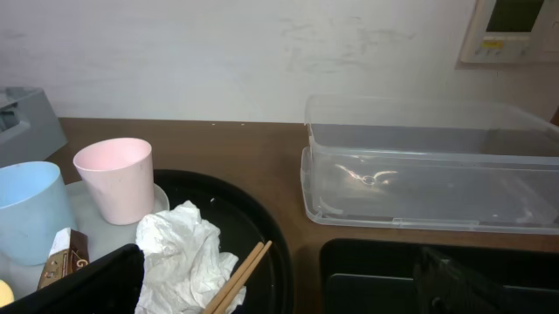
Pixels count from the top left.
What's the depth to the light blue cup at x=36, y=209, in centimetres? ~25.1 centimetres
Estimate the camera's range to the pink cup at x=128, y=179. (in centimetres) ~29.7 centimetres
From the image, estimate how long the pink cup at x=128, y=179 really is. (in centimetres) ~10.1 centimetres
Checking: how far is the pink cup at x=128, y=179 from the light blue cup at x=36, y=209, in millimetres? ~79 millimetres
